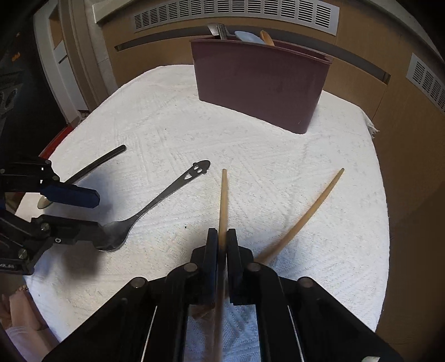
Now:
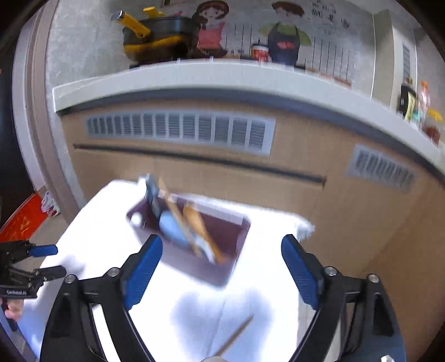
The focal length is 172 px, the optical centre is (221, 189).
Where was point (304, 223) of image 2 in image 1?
[369, 120]
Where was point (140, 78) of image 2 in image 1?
out of view
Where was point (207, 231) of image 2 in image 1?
hidden
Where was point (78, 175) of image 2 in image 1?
[117, 78]
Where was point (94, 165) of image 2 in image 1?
[138, 59]
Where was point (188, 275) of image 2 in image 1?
[258, 112]
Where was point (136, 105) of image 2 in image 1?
out of view
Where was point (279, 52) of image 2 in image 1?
out of view
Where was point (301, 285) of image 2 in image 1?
on the gripper
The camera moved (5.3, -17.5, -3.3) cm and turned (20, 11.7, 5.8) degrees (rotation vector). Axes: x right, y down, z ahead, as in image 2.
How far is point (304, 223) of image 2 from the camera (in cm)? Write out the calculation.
Match in image 1: (369, 120)
Lens distortion: too large to triangulate
Estimated depth ≈ 41.9 cm
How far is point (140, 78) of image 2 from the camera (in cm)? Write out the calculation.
Match in image 1: out of view, so can't triangulate
Estimated depth ≈ 28.5 cm
